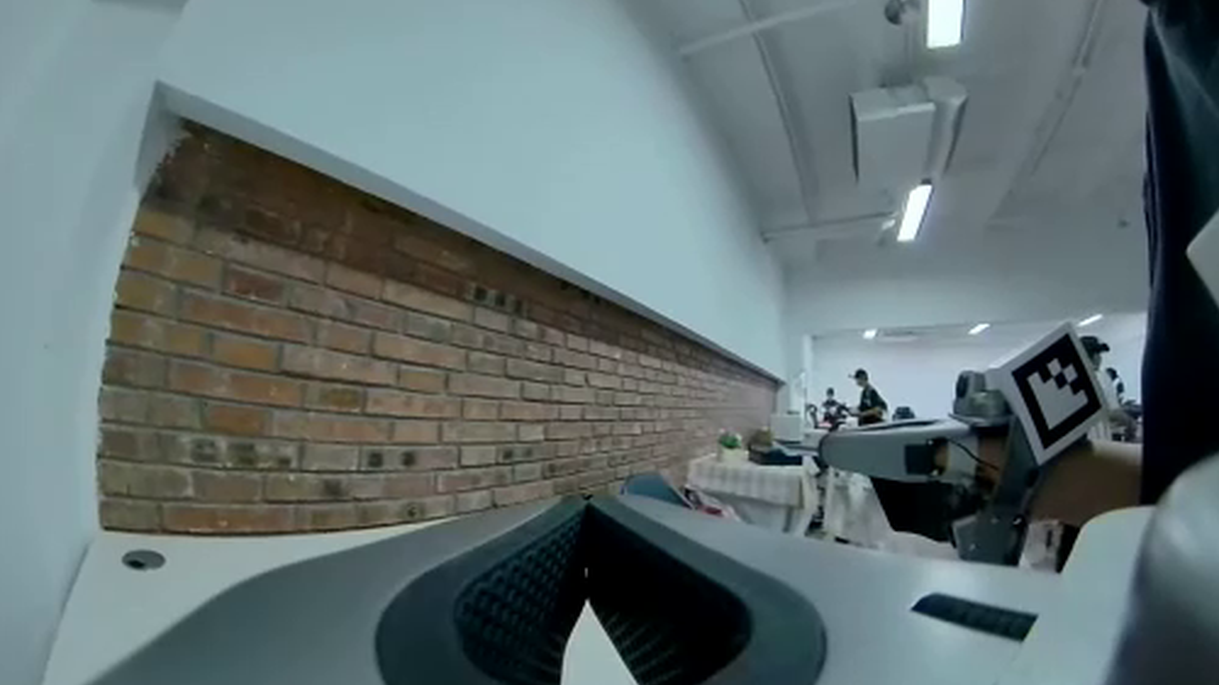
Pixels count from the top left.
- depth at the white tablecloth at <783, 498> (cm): 162
